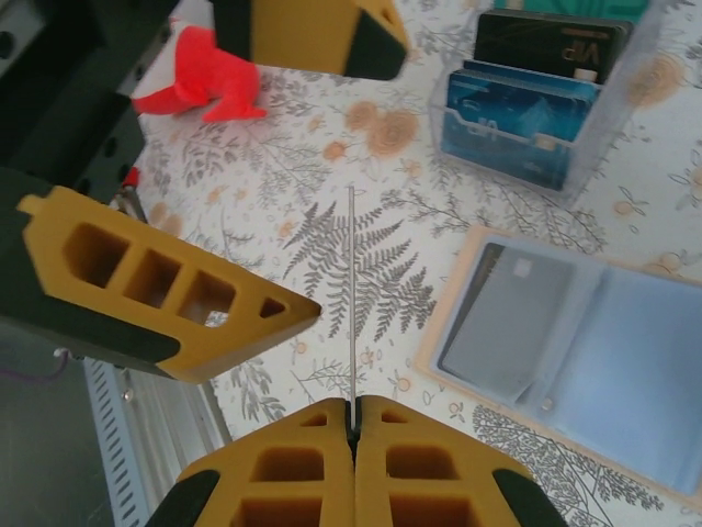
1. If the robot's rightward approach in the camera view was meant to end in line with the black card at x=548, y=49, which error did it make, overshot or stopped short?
stopped short
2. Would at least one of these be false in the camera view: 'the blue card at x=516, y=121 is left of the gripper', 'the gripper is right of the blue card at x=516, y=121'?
yes
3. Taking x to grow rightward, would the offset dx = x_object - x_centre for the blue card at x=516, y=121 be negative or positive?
positive
